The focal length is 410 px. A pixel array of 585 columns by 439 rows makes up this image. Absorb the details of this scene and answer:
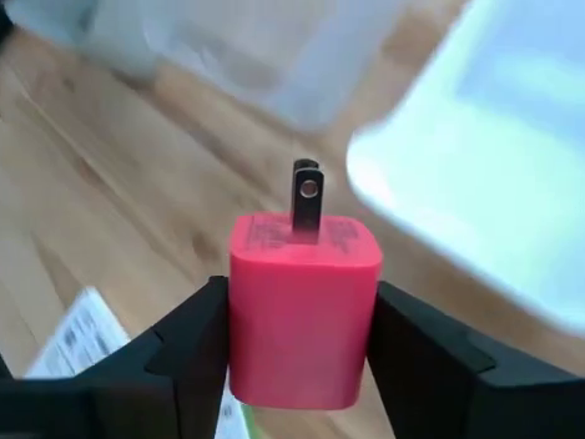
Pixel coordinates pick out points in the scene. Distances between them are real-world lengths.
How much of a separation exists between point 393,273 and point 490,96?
12.4 cm

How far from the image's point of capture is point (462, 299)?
0.244 m

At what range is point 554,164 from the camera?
0.780 feet

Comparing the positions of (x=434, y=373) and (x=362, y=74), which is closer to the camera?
(x=434, y=373)

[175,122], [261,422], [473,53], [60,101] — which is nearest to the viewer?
[473,53]

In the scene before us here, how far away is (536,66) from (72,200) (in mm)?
408

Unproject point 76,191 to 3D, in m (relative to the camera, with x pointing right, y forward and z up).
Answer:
(-0.224, 0.402, 0.029)

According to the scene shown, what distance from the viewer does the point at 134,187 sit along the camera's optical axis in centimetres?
36.9

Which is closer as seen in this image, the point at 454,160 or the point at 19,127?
the point at 454,160

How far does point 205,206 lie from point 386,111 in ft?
0.518

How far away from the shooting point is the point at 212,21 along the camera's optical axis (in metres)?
0.364

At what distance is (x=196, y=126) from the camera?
1.151 ft

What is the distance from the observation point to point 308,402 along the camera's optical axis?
89mm

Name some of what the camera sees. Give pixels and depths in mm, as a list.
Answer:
- little pink plug cube [299, 306]: 82 mm

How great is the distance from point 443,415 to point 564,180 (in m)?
0.216

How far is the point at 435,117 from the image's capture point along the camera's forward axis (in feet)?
0.868

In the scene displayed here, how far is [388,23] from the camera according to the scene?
294 millimetres

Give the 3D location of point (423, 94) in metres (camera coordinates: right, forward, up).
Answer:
(0.071, 0.228, 0.069)
